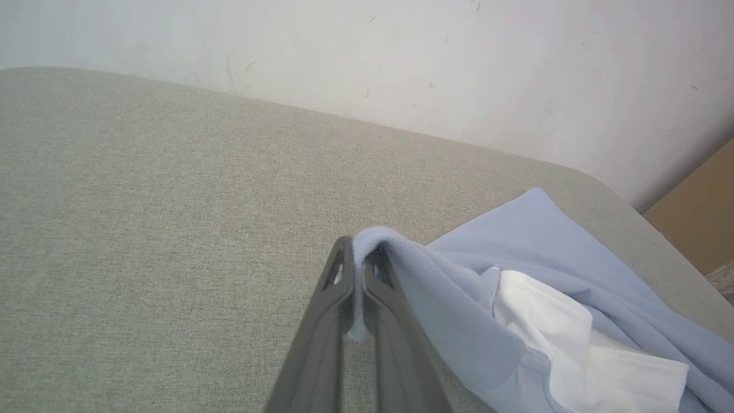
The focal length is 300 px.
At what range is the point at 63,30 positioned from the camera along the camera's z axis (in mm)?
452

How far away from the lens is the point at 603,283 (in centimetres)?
31.4

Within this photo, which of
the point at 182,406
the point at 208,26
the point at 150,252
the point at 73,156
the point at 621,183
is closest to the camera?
the point at 182,406

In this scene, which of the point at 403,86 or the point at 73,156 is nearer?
the point at 73,156

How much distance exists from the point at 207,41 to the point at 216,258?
0.449m

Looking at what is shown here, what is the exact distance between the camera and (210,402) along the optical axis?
0.172 meters

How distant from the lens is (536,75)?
2.009 ft

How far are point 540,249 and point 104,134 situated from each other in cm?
46.7

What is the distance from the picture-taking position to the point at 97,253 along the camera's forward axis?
0.202m

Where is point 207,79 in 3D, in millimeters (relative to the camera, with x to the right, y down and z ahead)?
(-295, -235, 542)

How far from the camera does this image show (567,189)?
451 millimetres

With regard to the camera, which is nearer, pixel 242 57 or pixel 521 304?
pixel 521 304

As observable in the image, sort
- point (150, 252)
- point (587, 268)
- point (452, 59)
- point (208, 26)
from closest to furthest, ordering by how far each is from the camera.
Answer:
point (150, 252) < point (587, 268) < point (208, 26) < point (452, 59)

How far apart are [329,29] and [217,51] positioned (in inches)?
7.85

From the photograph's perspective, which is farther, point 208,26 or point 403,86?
point 403,86

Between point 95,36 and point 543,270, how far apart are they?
0.732m

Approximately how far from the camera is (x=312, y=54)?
531 millimetres

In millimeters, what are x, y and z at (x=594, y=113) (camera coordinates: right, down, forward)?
(548, -225, 700)

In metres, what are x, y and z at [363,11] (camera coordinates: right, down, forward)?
(-0.007, -0.326, 0.488)

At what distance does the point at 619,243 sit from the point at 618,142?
56.9cm

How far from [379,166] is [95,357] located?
0.301 meters

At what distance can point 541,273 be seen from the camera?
0.934 ft

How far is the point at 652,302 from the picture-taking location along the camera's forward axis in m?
0.308
